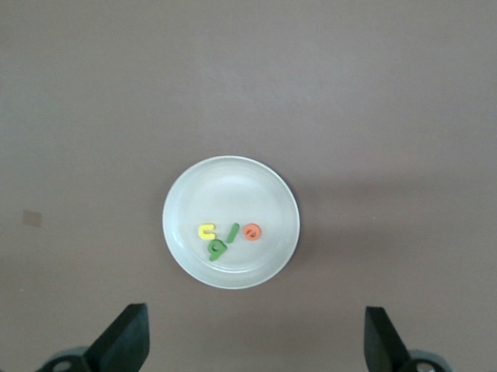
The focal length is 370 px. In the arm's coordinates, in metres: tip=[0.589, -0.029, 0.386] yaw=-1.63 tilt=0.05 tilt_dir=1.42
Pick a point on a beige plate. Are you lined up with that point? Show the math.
Beige plate: at (226, 180)
Going straight down, the gripper lands at: (286, 193)
Error right in the image ≈ -0.090 m
Error up in the image ≈ 0.018 m
Image right, in the arm's axes = (cos(yaw), sin(yaw)) = (cos(-1.63), sin(-1.63)) = (-0.059, -0.998)
Image up, in the arm's axes = (-sin(yaw), cos(yaw)) = (0.998, -0.059)
Move = error right × image right + error up × image up = -0.090 × (-0.059, -0.998) + 0.018 × (0.998, -0.059) = (0.023, 0.089) m
Goal = tip + move = (0.589, -0.029) + (0.023, 0.089) = (0.612, 0.060) m
Distance to move = √(0.023² + 0.089²) = 0.092 m
Lined up (within 0.02 m)? 0.092 ≥ 0.02, so no
